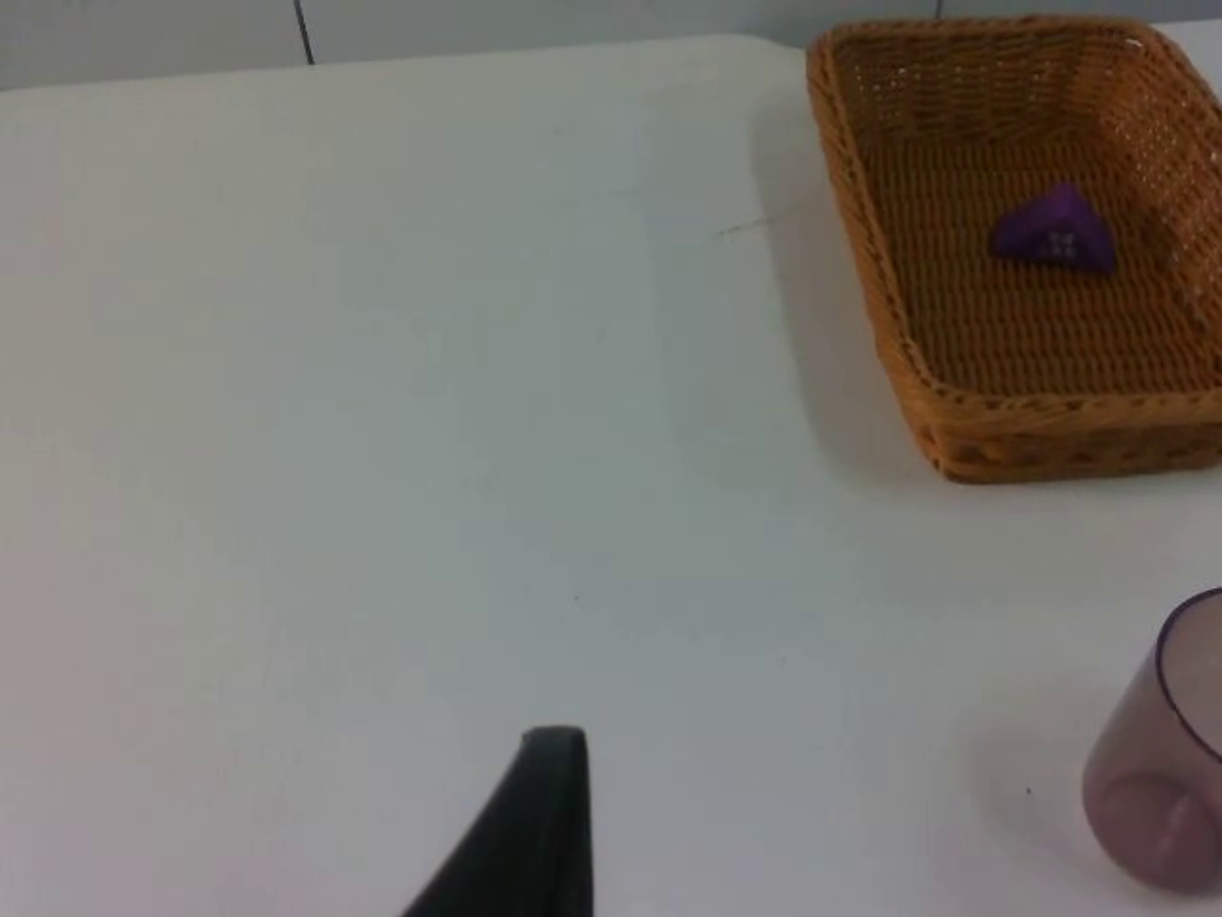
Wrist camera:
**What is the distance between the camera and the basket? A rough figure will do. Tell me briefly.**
Looks like 539 millimetres.

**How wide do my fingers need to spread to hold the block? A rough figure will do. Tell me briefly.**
Just about 53 millimetres.

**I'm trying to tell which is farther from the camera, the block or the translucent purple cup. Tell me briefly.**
The block is farther.

